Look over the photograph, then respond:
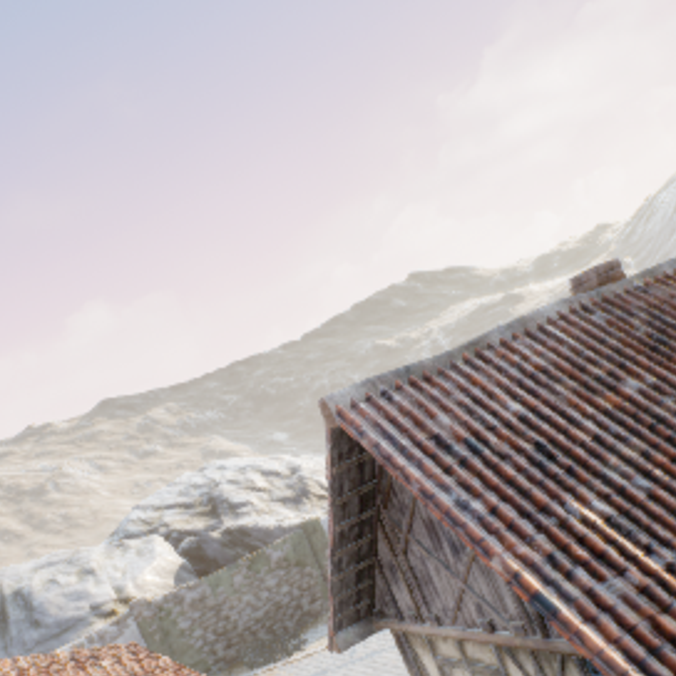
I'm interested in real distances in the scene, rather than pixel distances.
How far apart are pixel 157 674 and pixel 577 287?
8587mm

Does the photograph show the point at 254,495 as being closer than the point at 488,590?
No

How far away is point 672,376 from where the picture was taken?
856 centimetres

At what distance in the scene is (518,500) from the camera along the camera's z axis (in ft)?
22.7

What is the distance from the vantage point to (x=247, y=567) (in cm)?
2591

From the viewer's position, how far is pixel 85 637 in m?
23.1

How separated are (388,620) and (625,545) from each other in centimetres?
450

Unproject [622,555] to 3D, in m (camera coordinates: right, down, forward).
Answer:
(2.38, 1.84, 6.44)

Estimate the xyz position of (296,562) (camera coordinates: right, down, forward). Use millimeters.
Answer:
(-1402, 7878, 26597)

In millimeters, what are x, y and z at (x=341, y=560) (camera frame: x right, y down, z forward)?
(51, 2796, 9546)

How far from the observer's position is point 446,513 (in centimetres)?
683

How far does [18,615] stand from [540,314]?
23.2m

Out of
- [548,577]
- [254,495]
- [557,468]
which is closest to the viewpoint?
[548,577]

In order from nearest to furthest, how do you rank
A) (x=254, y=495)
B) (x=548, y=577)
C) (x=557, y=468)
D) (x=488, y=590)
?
(x=548, y=577) < (x=557, y=468) < (x=488, y=590) < (x=254, y=495)

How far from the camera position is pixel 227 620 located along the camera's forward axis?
25.2m

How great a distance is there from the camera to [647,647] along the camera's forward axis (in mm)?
5670

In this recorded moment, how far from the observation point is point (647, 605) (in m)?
5.97

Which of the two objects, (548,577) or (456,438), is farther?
(456,438)

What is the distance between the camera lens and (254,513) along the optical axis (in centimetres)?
3353

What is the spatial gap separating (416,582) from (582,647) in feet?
11.7

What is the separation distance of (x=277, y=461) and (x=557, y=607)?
115ft

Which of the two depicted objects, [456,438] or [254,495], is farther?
[254,495]

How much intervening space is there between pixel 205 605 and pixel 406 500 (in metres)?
18.4
